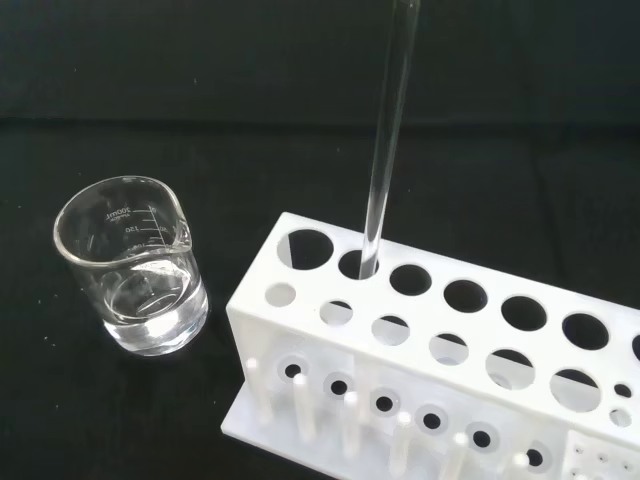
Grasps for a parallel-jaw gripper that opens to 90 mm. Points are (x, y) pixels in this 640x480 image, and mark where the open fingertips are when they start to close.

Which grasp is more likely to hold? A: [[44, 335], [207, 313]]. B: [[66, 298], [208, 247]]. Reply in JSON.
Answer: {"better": "B", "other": "slips"}

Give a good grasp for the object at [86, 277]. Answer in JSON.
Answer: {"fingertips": [[54, 283], [204, 222]]}

